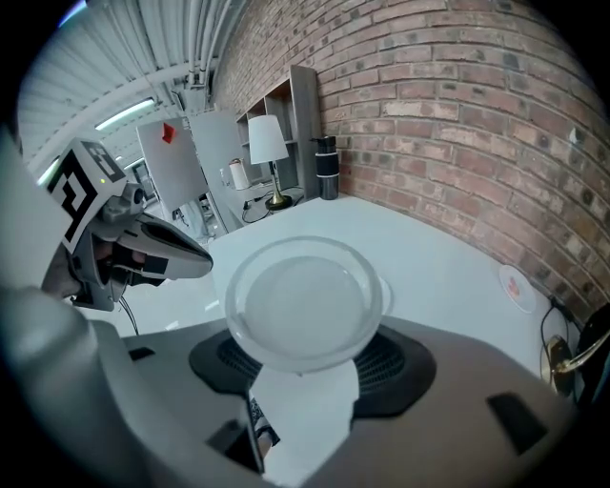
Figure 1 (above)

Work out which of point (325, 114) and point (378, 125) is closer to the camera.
point (378, 125)
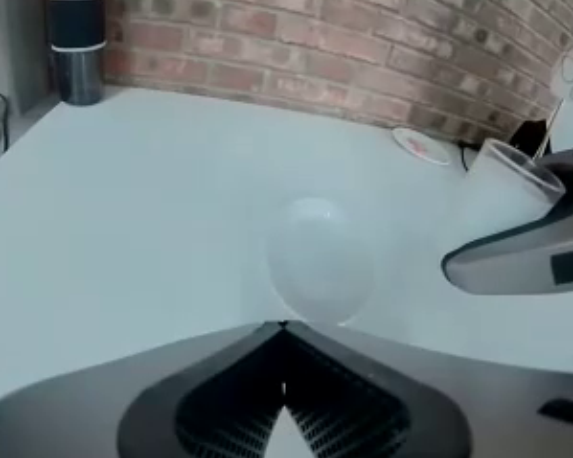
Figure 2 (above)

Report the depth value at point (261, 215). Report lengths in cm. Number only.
34.2
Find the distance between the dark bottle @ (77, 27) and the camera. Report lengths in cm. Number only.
31.8
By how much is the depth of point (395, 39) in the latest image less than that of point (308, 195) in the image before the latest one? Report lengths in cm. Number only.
17.3
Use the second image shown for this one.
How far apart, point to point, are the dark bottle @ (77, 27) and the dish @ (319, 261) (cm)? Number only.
49.1
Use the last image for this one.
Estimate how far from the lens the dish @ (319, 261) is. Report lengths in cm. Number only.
30.6
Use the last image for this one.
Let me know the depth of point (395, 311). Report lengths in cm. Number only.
29.0
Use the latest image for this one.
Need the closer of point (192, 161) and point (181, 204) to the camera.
point (181, 204)
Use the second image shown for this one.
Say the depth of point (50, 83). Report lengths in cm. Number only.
44.1
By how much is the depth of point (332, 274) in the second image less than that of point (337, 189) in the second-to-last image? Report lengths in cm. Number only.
28.7
